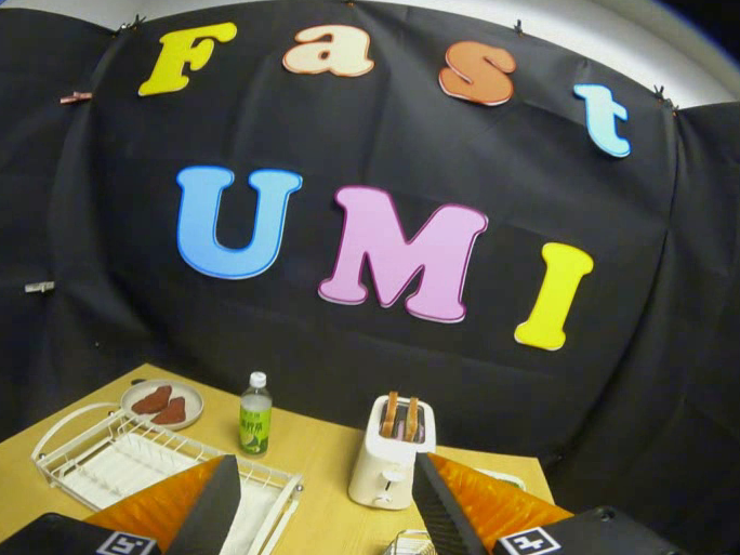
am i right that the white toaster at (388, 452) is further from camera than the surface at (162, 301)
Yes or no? No.
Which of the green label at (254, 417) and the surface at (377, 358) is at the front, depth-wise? green label at (254, 417)
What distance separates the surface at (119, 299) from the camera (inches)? 32.8
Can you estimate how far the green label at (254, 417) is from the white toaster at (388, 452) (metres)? 0.248
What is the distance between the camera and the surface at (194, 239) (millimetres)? 794
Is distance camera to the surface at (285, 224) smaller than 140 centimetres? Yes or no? Yes.
